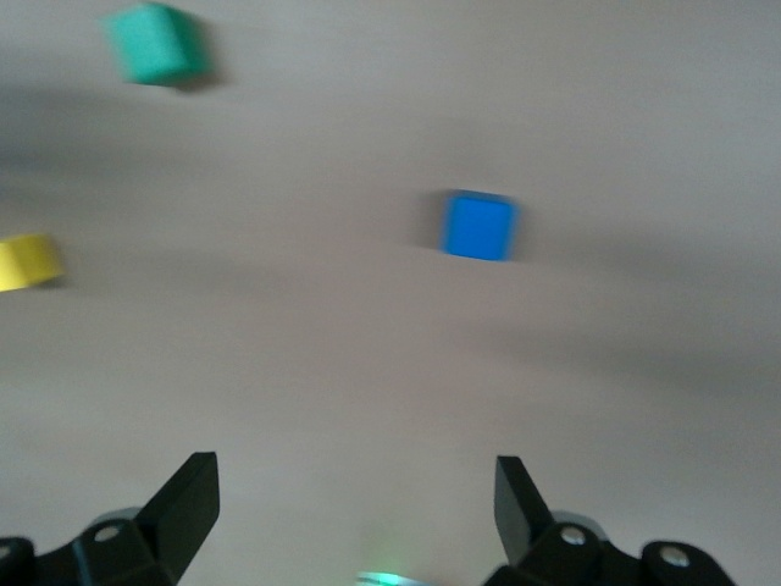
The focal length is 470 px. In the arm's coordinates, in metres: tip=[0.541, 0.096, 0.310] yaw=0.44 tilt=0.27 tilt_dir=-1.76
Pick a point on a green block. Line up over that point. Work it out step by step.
Green block: at (155, 39)
Where the gripper would land: (431, 251)
Gap right in the image: about -0.217 m
Gap up in the image: about 0.181 m
Image right, in the arm's axes = (cos(yaw), sin(yaw)) = (cos(0.44), sin(0.44)) = (0.905, 0.426)
Image up, in the arm's axes = (-sin(yaw), cos(yaw)) = (-0.426, 0.905)
Move = gap right * image right + gap up * image up = -0.217 * (0.905, 0.426) + 0.181 * (-0.426, 0.905) = (-0.273, 0.071) m
Goal = tip + move = (0.541, 0.096) + (-0.273, 0.071) = (0.268, 0.167) m
Distance to move = sqrt((-0.273)^2 + 0.071^2) = 0.282 m
Lined up to begin with (within 0.02 m)? 0.282 >= 0.02, so no
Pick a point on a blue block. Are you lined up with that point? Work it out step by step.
Blue block: at (481, 219)
Where the gripper would land: (431, 251)
Gap right in the image: about 0.044 m
Gap up in the image: about 0.041 m
Image right, in the arm's axes = (cos(yaw), sin(yaw)) = (cos(0.44), sin(0.44)) = (0.905, 0.426)
Image up, in the arm's axes = (-sin(yaw), cos(yaw)) = (-0.426, 0.905)
Move = gap right * image right + gap up * image up = 0.044 * (0.905, 0.426) + 0.041 * (-0.426, 0.905) = (0.022, 0.056) m
Goal = tip + move = (0.541, 0.096) + (0.022, 0.056) = (0.563, 0.152) m
Distance to move = sqrt(0.022^2 + 0.056^2) = 0.060 m
Lined up (within 0.02 m)? 0.060 >= 0.02, so no
